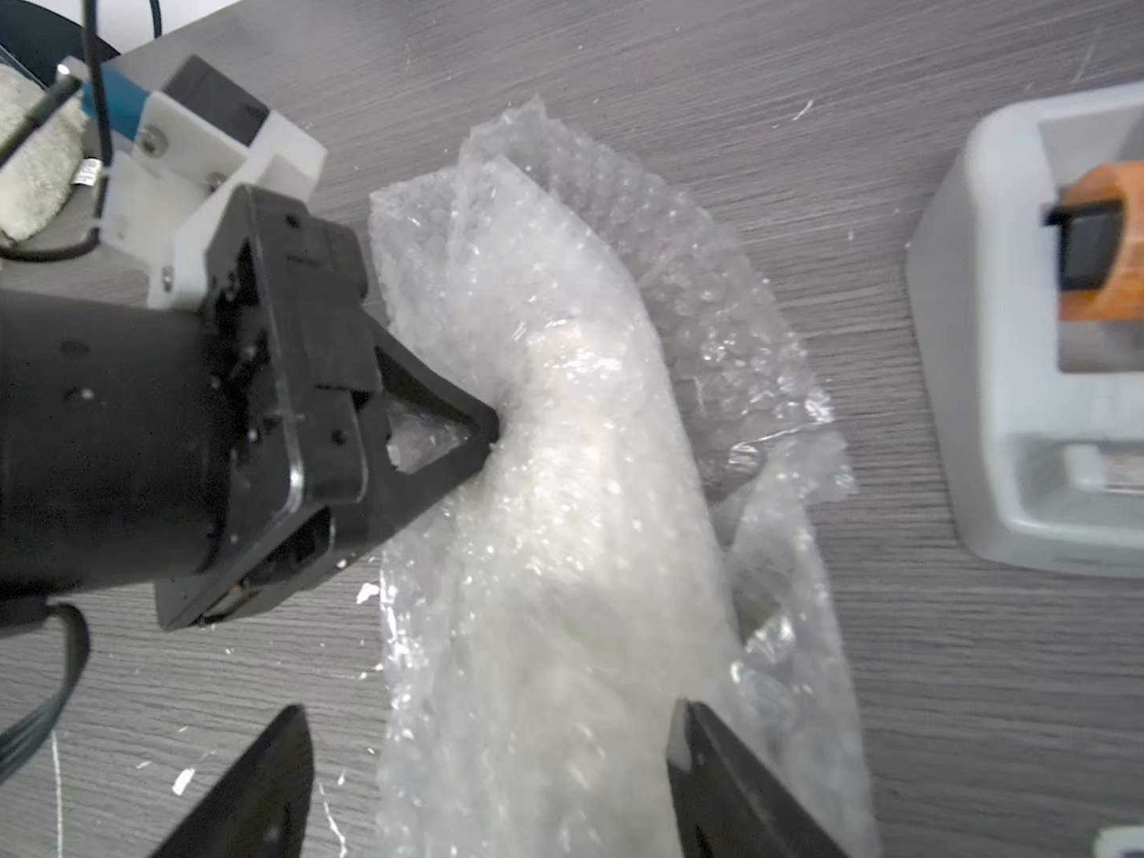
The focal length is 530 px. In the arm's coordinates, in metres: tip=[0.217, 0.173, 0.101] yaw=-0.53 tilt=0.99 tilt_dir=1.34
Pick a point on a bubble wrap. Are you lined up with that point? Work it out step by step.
Bubble wrap: pixel (559, 592)
Spot straight below the gripper: (554, 724)
Offset right in the image ≈ 0.001 m
Offset up in the image ≈ 0.026 m
Image right, in the arm's axes = (cos(yaw), sin(yaw)) = (cos(-0.53), sin(-0.53)) = (0.863, -0.506)
Image up, in the arm's axes = (-sin(yaw), cos(yaw)) = (0.506, 0.863)
Move = offset right × image right + offset up × image up = 0.001 × (0.863, -0.506) + 0.026 × (0.506, 0.863) = (0.014, 0.022) m
Target = tip + move = (0.217, 0.173) + (0.014, 0.022) = (0.231, 0.195) m
Distance to move = √(0.014² + 0.022²) = 0.026 m
Lined up (within 0.02 m)? 0.026 ≥ 0.02, so no
